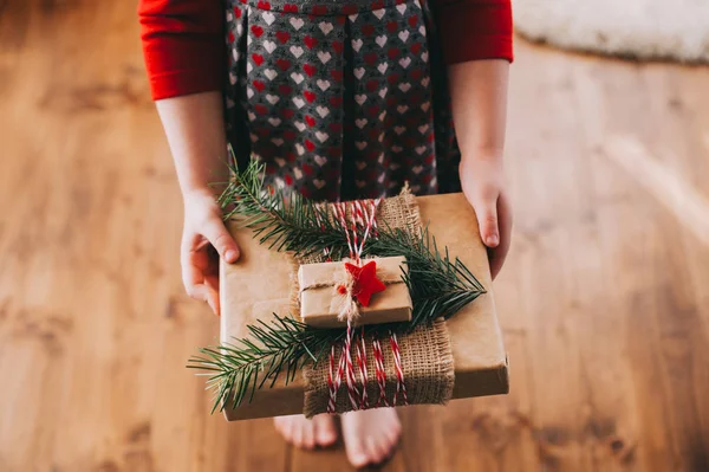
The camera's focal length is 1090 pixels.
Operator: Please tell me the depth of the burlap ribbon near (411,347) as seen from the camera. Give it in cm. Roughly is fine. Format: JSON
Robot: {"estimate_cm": 92}
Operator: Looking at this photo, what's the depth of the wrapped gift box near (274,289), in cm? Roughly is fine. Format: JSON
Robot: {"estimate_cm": 96}
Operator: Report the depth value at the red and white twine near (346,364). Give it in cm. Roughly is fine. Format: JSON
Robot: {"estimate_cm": 91}
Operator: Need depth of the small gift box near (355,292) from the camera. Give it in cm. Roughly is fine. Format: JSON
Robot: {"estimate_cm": 90}
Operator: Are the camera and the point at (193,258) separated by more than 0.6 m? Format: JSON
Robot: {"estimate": true}
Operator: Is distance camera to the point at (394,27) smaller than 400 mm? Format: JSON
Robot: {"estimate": false}
